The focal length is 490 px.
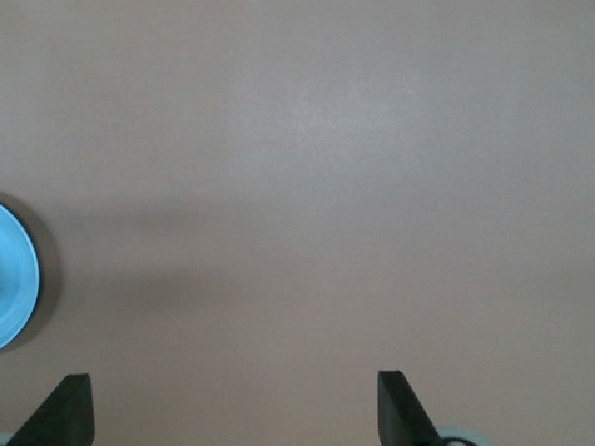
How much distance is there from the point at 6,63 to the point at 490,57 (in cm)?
54.1

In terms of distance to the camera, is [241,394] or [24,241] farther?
[241,394]

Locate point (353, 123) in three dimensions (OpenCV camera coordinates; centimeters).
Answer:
(6.3, -11.3, 54.9)

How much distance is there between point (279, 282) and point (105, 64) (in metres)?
0.314

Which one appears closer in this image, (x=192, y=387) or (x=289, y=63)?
(x=289, y=63)

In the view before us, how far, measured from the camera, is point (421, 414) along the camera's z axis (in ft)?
0.411

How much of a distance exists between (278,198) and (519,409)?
389 millimetres

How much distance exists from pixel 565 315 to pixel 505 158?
0.667ft

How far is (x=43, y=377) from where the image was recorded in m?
0.557

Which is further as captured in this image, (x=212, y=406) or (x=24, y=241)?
(x=212, y=406)

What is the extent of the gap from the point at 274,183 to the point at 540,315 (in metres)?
0.354

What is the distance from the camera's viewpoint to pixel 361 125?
1.804 ft

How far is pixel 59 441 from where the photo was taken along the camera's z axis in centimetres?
12.3

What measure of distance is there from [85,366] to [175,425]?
0.127 meters

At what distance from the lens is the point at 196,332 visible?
0.565 meters

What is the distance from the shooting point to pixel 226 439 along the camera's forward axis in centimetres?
58.5

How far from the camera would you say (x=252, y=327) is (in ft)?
1.869

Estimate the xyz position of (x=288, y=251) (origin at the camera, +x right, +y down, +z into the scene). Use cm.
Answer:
(-1.1, 3.2, 56.2)

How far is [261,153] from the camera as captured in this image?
545mm

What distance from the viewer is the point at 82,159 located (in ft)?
1.734

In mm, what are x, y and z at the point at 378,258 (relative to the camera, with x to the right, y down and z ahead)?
(94, 41, 572)
